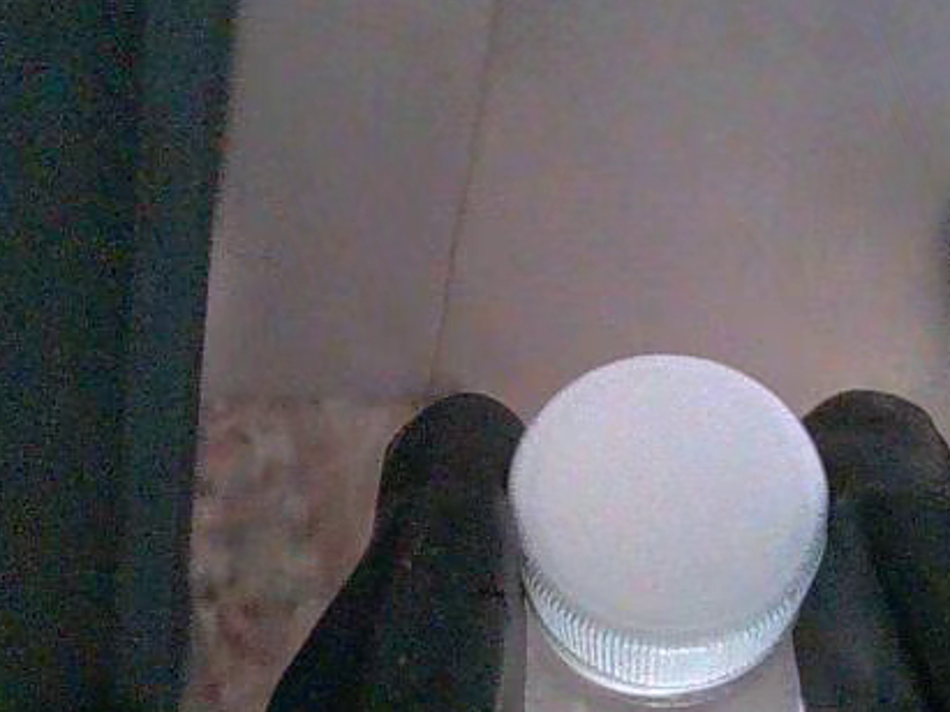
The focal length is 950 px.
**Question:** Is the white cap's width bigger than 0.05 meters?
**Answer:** No

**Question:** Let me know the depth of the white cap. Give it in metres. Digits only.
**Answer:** 0.081

